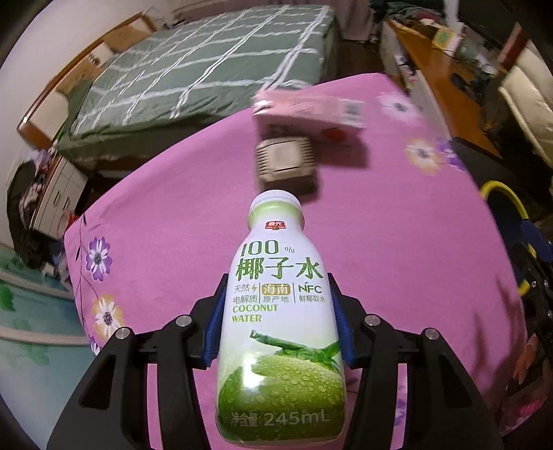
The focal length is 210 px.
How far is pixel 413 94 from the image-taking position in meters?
0.72

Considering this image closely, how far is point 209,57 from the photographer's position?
2.439 ft

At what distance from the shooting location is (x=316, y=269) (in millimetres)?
95

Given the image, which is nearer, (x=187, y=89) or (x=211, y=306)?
(x=211, y=306)

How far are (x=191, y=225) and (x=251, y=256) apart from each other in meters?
0.15

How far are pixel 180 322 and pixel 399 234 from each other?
0.21m

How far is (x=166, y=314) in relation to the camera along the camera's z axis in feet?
0.64

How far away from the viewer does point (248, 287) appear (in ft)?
0.28

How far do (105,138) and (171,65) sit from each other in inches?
20.85

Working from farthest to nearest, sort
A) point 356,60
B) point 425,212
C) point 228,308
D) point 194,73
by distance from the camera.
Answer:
point 356,60
point 194,73
point 425,212
point 228,308

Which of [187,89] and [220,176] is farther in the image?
[187,89]

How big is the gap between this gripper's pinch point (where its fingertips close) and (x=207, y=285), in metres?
0.10

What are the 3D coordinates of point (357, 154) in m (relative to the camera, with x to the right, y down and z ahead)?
(0.101, -0.089, 0.232)

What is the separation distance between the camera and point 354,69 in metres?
1.51

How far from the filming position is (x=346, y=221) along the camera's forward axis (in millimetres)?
207

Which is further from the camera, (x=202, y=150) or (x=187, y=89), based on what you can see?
(x=187, y=89)

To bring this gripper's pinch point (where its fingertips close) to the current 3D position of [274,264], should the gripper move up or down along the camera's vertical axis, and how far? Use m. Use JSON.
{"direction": "up", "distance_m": 0.019}

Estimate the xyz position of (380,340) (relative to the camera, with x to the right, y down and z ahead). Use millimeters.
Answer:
(39, 41, 63)

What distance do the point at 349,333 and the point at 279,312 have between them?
29 millimetres

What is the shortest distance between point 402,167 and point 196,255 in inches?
10.28

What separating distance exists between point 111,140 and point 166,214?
94.6cm

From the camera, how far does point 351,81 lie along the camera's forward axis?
0.26 metres

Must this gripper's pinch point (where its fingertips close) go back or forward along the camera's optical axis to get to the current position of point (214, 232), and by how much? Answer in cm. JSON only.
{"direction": "forward", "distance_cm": 8.9}

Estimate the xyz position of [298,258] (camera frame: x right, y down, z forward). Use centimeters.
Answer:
(1.1, 1.3, 9.5)

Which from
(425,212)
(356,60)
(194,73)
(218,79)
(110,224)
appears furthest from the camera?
(356,60)

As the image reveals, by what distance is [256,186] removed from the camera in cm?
22.8

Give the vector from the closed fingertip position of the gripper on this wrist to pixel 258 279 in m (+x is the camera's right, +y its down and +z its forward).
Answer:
(-0.007, -0.013, -0.043)
